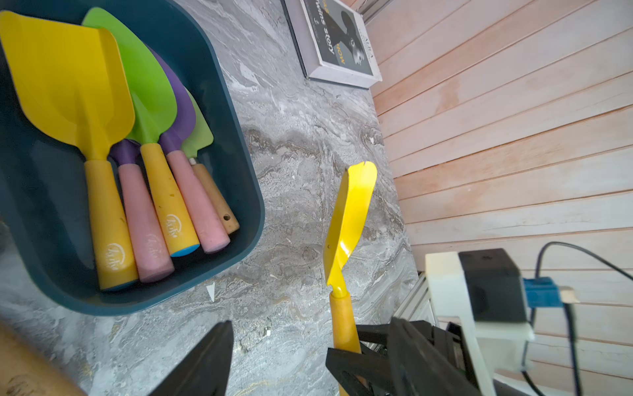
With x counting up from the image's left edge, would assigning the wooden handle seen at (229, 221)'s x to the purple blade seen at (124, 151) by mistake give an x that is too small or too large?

Too large

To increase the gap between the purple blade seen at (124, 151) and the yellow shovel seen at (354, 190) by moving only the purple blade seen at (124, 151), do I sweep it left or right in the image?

Left

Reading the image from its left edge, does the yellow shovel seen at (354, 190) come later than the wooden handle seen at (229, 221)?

Yes

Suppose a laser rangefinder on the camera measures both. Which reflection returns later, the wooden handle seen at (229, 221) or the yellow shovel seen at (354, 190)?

The wooden handle

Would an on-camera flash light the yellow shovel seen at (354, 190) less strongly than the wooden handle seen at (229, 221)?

No

